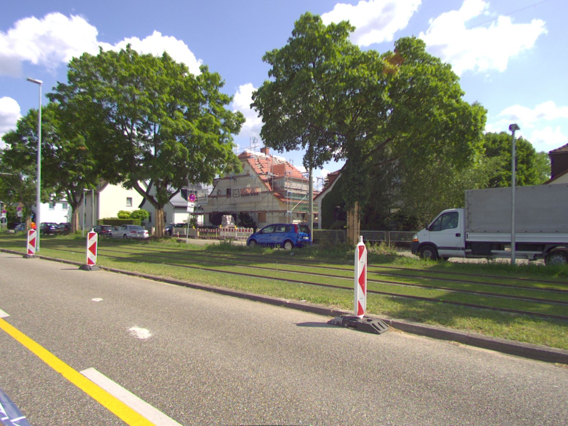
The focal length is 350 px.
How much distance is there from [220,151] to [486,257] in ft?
57.8

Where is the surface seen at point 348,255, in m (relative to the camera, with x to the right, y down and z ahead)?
(2.67, 1.69, 14.84)

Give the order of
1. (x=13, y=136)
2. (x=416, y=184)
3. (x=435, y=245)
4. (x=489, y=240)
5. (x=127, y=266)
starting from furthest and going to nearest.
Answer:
(x=13, y=136)
(x=416, y=184)
(x=435, y=245)
(x=489, y=240)
(x=127, y=266)

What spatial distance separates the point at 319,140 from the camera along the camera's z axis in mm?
21170

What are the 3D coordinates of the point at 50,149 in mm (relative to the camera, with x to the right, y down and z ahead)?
(-23159, -6089, 34183)

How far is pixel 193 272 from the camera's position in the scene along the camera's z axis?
10.6 meters

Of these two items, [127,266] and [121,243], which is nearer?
[127,266]

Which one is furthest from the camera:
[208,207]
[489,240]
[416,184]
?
[208,207]

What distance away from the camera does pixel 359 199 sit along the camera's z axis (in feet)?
54.5

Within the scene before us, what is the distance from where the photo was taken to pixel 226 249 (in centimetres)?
1941

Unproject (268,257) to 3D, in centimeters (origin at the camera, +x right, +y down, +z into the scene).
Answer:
(-69, 196, 1612)

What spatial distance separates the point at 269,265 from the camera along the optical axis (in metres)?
13.0

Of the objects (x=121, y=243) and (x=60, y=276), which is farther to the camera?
(x=121, y=243)

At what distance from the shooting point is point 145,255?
17395 mm

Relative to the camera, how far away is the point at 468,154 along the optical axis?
45.8ft

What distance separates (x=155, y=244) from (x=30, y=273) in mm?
13752

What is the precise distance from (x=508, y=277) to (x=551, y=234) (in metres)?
3.22

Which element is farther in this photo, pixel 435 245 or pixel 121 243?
pixel 121 243

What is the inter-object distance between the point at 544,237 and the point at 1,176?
57998 millimetres

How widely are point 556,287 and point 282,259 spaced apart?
9.18 m

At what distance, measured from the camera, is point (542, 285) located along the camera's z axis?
899cm

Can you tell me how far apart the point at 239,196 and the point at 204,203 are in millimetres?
6089

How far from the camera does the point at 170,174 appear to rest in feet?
77.8
